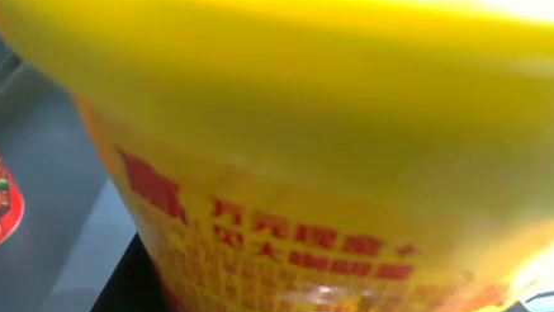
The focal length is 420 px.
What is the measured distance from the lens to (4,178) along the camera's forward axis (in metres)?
0.25

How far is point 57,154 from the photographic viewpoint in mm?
313

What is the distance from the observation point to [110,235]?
27.4 cm

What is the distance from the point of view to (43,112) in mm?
340

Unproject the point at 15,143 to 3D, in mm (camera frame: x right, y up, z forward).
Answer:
(-204, 10, 312)

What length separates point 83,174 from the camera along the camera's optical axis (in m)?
0.30

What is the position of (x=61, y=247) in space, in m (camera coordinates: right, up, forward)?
(-0.141, -0.060, 0.261)

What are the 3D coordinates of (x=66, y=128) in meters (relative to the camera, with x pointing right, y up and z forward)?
(-0.173, 0.022, 0.333)

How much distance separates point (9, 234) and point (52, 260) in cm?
3.6

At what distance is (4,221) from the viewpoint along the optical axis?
0.836 ft

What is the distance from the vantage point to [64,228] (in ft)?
0.89

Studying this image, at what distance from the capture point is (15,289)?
23.6 cm

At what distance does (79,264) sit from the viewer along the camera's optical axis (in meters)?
0.26
